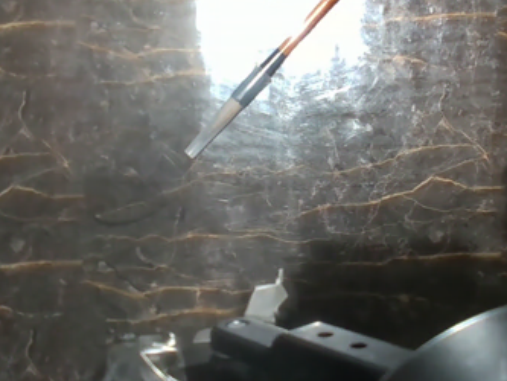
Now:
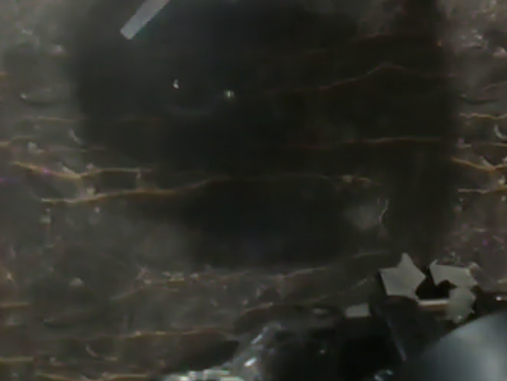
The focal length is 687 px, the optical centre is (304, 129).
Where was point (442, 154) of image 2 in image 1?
[502, 271]
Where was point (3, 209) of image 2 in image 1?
[71, 329]
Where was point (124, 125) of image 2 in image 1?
[185, 243]
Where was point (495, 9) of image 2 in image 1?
out of view
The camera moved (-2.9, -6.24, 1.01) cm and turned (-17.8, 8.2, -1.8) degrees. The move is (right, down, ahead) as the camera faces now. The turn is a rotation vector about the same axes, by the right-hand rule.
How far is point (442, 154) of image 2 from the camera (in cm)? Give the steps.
Same point in image 1: (502, 271)
Lens distortion: small
Without the rotation = (502, 271) rotated by (17.8, -8.2, 1.8) degrees = (395, 58)
Shift in y = 58 - 154 = -96 px
Pixels from centre = 58 - 129 = -71 px
Depth = (focal length * move down - pixels from centre * move ahead) / shift = (687 * (-6.24) - (-71) * 1.01) / (-96) = (-4286.88 - (-71.71)) / (-96) = -4215.17 / (-96) = 43.9 cm
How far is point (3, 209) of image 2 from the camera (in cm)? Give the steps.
Same point in image 1: (71, 329)
Lens distortion: small
Without the rotation = (71, 329) rotated by (17.8, -8.2, 1.8) degrees = (-37, 106)
Shift in y = 106 - 209 = -103 px
Pixels from centre = 106 - 129 = -23 px
Depth = (focal length * move down - pixels from centre * move ahead) / shift = (687 * (-6.24) - (-23) * 1.01) / (-103) = (-4286.88 - (-23.23)) / (-103) = -4263.65 / (-103) = 41.4 cm
